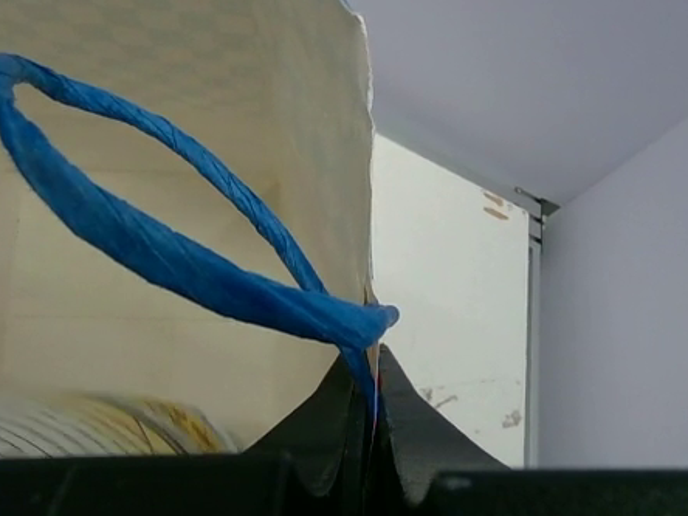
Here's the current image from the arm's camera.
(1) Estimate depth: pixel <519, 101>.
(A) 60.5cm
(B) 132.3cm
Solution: (A) 60.5cm
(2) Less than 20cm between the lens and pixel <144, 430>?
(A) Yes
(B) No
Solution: (B) No
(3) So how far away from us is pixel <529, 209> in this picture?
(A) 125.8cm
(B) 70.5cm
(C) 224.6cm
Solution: (B) 70.5cm
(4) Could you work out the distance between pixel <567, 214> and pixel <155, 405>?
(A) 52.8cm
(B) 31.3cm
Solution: (A) 52.8cm
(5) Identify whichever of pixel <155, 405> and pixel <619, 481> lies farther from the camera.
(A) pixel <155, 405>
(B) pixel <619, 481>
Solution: (A) pixel <155, 405>
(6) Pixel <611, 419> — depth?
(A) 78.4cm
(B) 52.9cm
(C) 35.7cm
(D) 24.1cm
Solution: (B) 52.9cm
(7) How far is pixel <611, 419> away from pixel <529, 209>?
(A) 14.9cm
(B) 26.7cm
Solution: (B) 26.7cm
